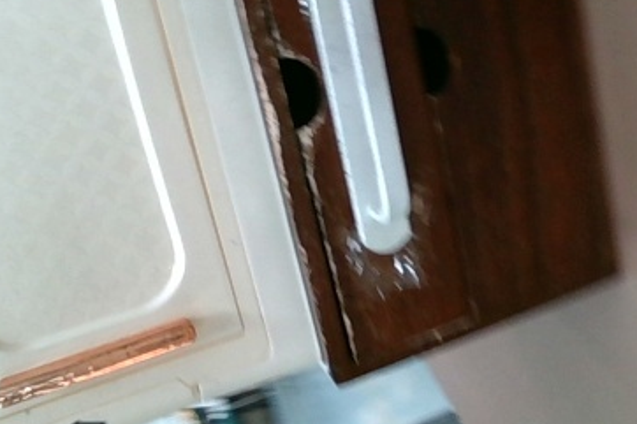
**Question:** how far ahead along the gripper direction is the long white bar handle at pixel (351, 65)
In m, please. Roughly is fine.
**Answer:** 0.23 m.

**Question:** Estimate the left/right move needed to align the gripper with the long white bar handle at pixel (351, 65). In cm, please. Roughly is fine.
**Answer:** Just about 1 cm right.

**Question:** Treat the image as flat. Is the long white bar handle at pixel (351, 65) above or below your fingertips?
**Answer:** In the image, the long white bar handle at pixel (351, 65) is above the fingertips.

